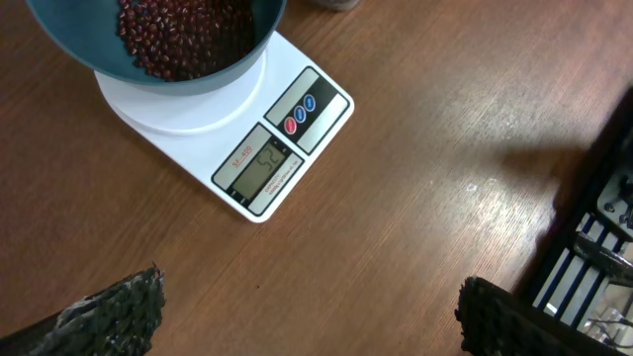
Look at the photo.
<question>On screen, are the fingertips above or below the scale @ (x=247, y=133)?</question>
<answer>below</answer>
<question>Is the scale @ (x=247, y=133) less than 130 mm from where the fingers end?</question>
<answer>no</answer>
